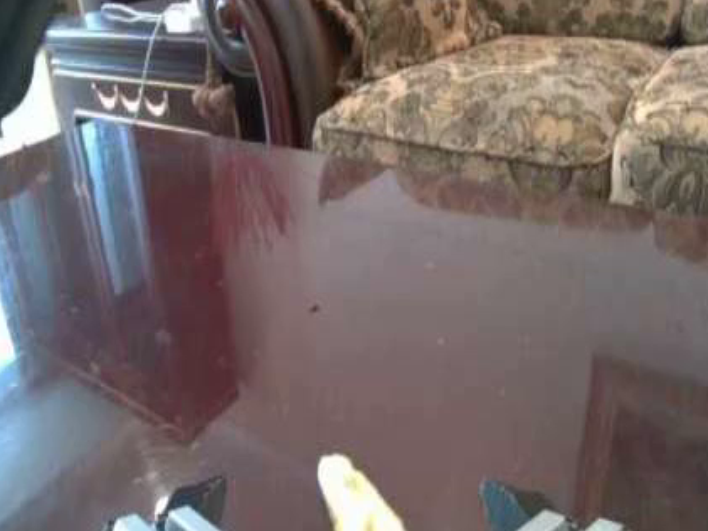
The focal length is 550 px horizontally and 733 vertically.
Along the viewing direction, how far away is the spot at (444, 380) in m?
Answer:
0.301 metres
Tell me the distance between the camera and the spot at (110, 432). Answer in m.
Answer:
0.281 metres
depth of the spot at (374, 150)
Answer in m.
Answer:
0.994 metres
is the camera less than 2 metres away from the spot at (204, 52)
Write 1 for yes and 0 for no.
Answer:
1
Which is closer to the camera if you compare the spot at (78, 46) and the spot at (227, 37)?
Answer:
the spot at (227, 37)
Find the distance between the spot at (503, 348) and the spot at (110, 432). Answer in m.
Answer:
0.222 metres
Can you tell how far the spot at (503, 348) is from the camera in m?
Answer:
0.320 metres
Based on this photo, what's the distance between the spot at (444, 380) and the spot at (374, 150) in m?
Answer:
0.722 metres
